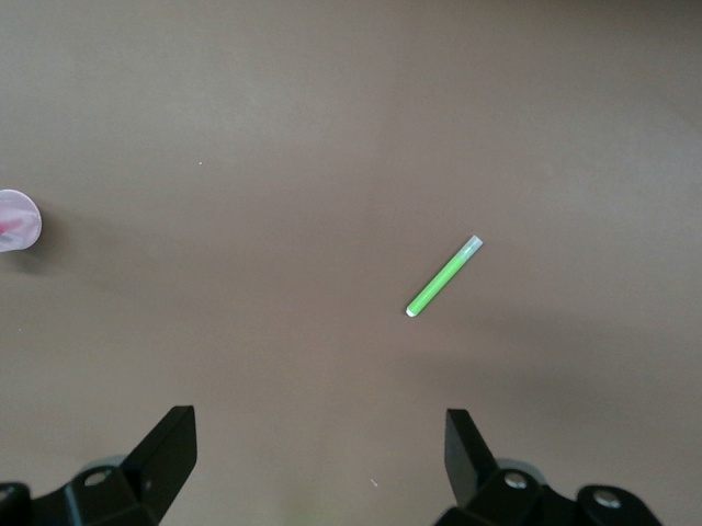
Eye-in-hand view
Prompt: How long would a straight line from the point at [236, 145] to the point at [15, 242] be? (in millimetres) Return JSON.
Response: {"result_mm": 319}

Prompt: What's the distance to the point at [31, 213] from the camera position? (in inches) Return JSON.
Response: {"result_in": 22.1}

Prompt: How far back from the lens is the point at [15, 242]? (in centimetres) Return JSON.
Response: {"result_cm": 55.3}

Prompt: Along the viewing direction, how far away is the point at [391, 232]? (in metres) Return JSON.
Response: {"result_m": 0.549}

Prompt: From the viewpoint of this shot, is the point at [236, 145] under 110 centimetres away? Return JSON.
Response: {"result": true}

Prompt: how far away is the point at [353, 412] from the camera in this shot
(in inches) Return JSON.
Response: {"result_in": 23.6}

